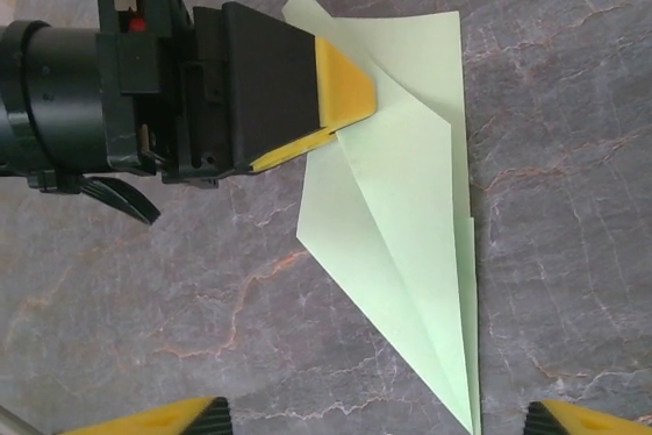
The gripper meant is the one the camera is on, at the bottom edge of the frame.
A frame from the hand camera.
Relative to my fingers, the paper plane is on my right.
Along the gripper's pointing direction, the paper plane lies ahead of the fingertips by 131 millimeters.
